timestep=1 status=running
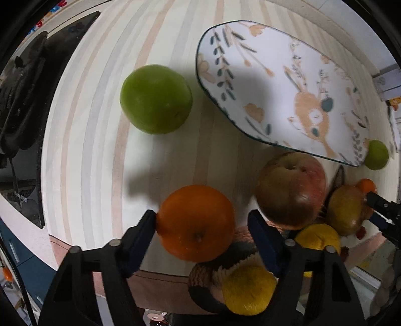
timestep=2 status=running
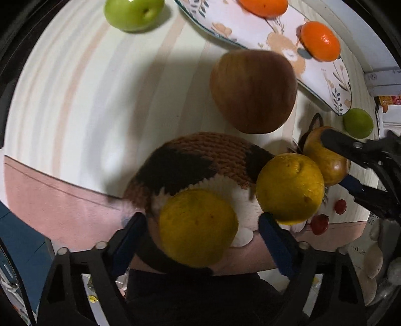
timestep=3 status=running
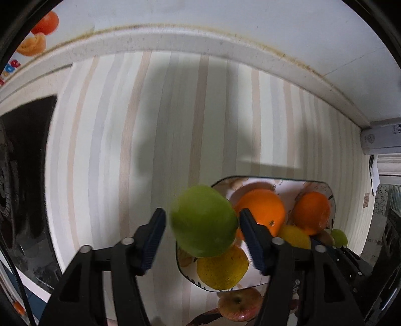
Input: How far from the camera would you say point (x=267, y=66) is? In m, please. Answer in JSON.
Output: {"answer_m": 0.182}
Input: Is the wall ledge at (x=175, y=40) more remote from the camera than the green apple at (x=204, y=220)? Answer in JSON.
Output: {"answer": true}
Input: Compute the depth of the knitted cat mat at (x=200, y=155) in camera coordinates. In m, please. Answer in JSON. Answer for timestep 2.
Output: {"answer_m": 0.129}
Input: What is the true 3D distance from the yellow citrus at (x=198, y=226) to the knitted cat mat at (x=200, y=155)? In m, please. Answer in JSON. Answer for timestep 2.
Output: {"answer_m": 0.062}
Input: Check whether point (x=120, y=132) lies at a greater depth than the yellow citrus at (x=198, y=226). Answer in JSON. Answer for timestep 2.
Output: {"answer": true}
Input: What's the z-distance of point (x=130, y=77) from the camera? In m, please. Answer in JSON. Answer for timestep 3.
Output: {"answer_m": 0.162}
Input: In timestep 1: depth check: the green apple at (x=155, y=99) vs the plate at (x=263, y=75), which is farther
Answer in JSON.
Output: {"answer": "plate"}
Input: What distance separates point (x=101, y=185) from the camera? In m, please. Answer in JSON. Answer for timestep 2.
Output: {"answer_m": 0.115}
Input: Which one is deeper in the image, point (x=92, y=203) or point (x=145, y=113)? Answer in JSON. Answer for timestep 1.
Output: {"answer": "point (x=92, y=203)"}
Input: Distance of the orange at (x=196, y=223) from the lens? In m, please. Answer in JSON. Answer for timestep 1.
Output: {"answer_m": 0.095}
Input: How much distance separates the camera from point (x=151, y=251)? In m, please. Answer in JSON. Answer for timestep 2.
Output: {"answer_m": 0.134}
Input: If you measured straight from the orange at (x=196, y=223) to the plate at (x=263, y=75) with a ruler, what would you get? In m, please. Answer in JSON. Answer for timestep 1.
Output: {"answer_m": 0.159}
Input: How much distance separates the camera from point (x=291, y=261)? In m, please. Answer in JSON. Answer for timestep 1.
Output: {"answer_m": 0.056}
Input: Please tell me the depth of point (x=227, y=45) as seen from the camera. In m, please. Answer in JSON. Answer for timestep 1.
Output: {"answer_m": 0.125}
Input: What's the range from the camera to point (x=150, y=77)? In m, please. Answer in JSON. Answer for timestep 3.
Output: {"answer_m": 0.166}
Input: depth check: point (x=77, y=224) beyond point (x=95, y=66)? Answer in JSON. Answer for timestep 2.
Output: {"answer": true}
